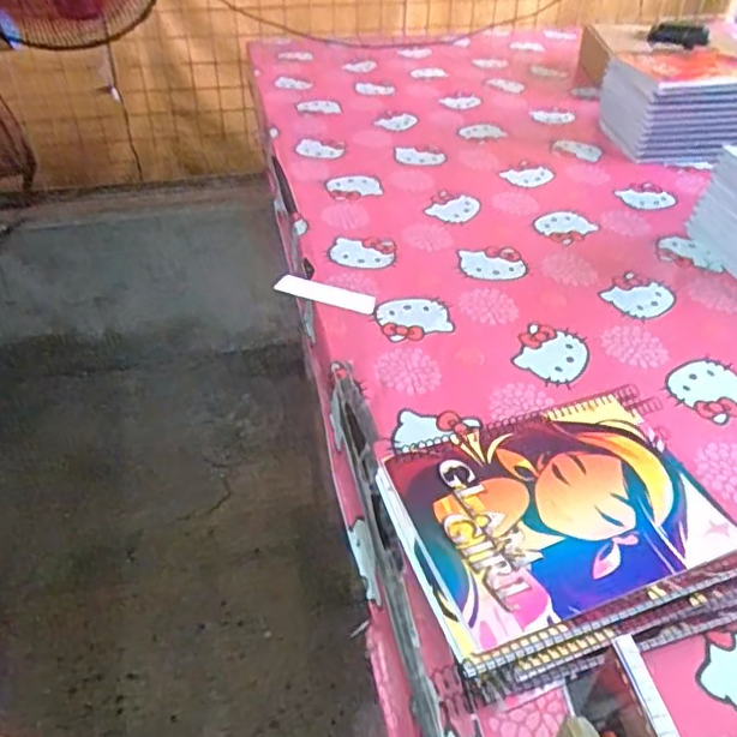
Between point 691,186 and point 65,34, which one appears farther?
point 65,34

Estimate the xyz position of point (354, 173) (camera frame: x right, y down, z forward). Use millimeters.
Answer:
(-20, -279, 978)

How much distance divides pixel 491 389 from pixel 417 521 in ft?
0.684

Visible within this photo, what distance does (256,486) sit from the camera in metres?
1.568

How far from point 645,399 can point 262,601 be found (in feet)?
3.509

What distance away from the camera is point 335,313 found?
736 mm

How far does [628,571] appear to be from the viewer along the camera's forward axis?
1.384ft

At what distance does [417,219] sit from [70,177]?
143.1 cm

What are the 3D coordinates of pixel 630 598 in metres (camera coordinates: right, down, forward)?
(0.158, 0.138, 0.411)

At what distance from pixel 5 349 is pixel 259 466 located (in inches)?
31.02

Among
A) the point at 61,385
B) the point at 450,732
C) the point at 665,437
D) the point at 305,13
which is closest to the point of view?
the point at 450,732

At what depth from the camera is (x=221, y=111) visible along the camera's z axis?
1.606 m

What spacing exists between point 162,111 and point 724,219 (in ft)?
4.444

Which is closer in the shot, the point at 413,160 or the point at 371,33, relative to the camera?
the point at 413,160

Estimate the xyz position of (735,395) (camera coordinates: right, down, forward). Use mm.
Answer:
(340, 25, 634)

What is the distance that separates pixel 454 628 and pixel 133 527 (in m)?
1.350

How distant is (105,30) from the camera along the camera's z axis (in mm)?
1282

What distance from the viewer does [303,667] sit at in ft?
4.269

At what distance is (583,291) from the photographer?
75.6cm

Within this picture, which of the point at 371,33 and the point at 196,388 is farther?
the point at 196,388

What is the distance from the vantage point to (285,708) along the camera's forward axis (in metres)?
1.277

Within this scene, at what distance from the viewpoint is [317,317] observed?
0.749m

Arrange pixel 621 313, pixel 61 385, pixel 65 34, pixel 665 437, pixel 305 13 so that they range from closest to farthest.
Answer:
pixel 665 437
pixel 621 313
pixel 65 34
pixel 305 13
pixel 61 385
